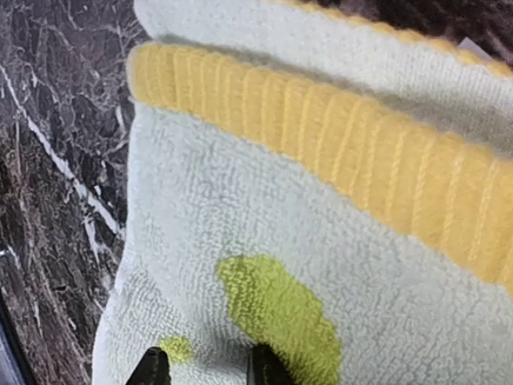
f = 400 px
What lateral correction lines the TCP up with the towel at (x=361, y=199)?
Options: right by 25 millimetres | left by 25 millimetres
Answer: right by 25 millimetres
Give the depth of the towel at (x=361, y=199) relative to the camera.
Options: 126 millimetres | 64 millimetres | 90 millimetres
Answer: 64 millimetres
